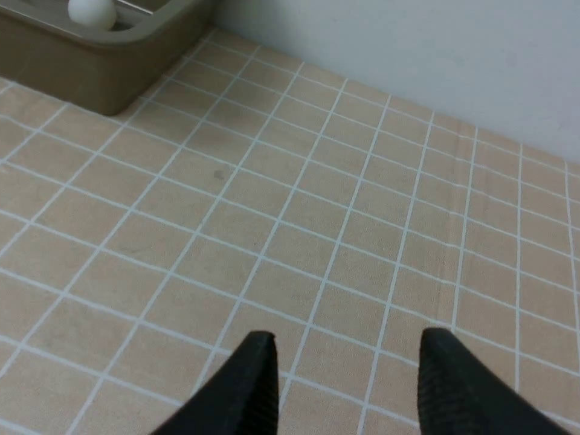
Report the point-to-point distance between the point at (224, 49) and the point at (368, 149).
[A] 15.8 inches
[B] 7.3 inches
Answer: B
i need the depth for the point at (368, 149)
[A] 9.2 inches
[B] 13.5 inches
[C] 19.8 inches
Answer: C
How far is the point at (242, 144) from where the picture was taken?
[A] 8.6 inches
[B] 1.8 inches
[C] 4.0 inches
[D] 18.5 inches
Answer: D
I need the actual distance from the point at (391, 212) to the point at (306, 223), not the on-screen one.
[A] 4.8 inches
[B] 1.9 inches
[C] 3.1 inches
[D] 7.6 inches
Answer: C
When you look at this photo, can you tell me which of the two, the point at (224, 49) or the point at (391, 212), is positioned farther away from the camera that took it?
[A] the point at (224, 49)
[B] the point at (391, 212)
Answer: A
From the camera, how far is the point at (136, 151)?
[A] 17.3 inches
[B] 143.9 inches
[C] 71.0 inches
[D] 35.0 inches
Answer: A
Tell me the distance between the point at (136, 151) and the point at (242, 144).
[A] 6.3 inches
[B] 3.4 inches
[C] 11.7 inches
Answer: B
